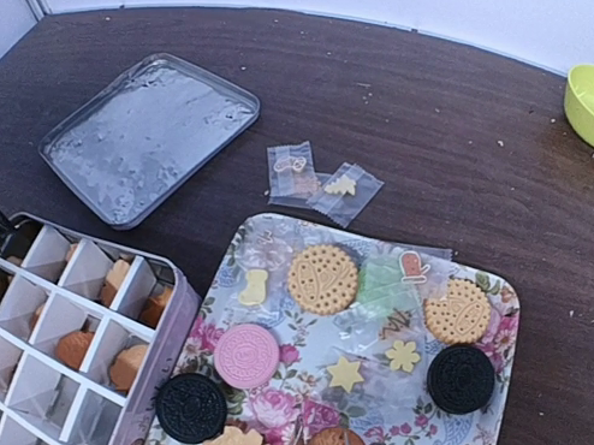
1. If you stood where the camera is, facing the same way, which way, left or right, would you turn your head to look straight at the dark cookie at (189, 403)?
Left
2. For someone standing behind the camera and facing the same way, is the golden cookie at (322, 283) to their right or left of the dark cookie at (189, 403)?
Right
